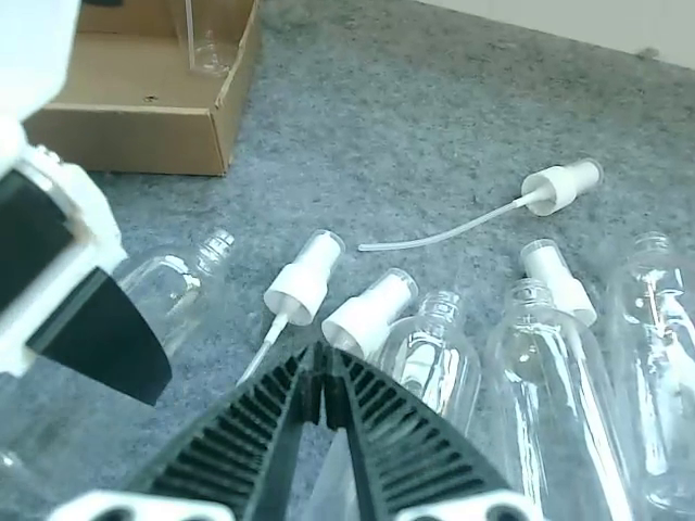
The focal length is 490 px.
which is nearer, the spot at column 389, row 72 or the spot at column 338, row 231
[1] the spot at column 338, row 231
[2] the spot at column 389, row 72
[1]
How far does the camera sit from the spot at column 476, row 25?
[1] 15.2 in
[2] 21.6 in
[1]
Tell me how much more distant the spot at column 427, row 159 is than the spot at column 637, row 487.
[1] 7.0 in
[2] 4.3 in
[2]
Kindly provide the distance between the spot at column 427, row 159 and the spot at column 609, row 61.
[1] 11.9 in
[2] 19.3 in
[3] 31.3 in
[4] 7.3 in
[4]
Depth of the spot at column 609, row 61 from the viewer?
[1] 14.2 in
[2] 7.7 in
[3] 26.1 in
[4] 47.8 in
[1]
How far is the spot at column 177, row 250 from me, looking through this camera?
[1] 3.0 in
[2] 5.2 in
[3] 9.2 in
[3]
